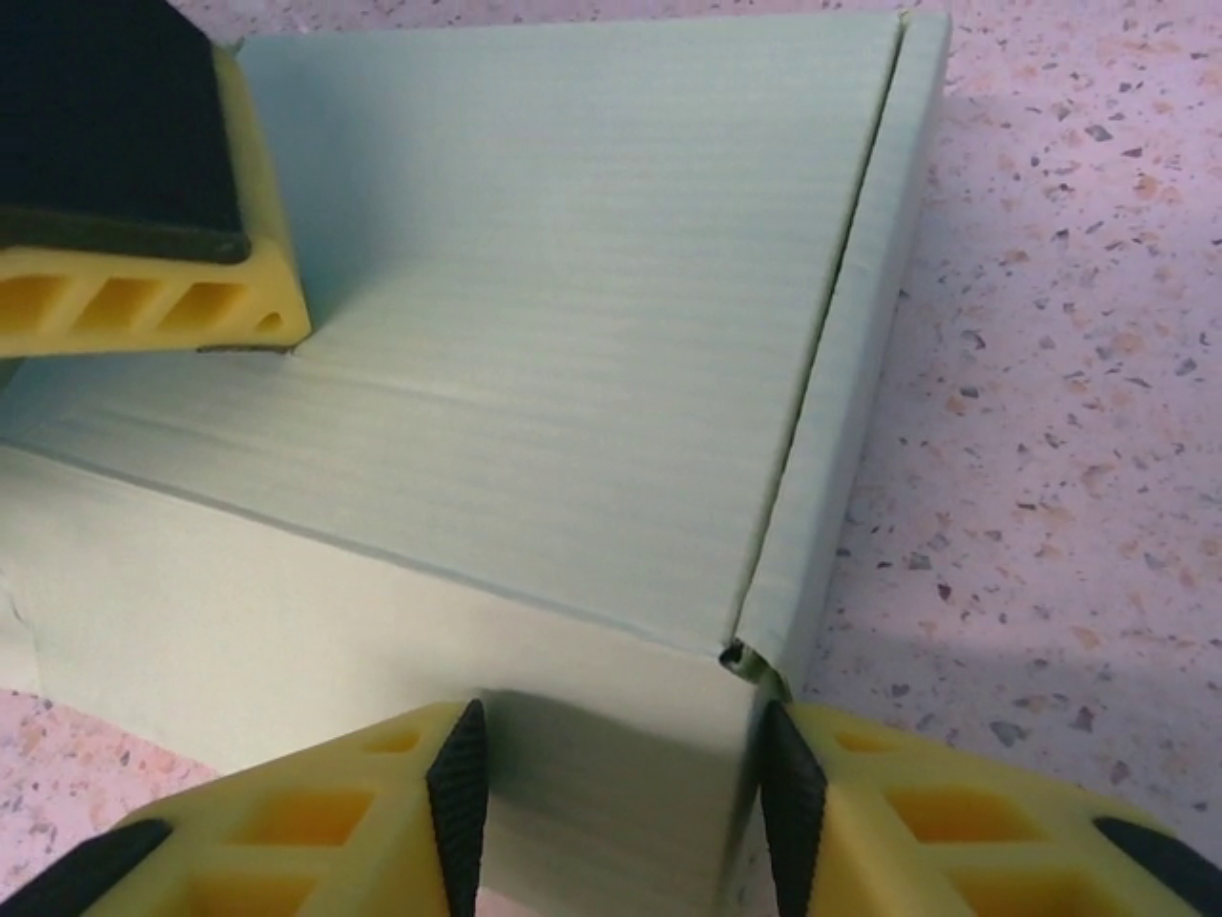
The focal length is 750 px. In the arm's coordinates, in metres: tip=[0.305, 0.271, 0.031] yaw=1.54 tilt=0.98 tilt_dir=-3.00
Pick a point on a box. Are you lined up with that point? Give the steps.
Box: at (541, 482)
Where the gripper would land if lowered vertically: (624, 743)
Offset right in the picture ≈ -0.007 m
Offset up in the picture ≈ 0.030 m
Picture right, in the arm's axes = (cos(yaw), sin(yaw)) = (cos(1.54), sin(1.54)) = (0.031, 1.000)
Picture up, in the arm's axes = (-sin(yaw), cos(yaw)) = (-1.000, 0.031)
Move = offset right · picture right + offset up · picture up = -0.007 · (0.031, 1.000) + 0.030 · (-1.000, 0.031) = (-0.030, -0.006) m
New position = tip + move = (0.305, 0.271) + (-0.030, -0.006) = (0.275, 0.265) m
Distance to move = √((-0.030)² + (-0.006)²) = 0.031 m
Lined up (within 0.02 m)? 0.031 ≥ 0.02, so no
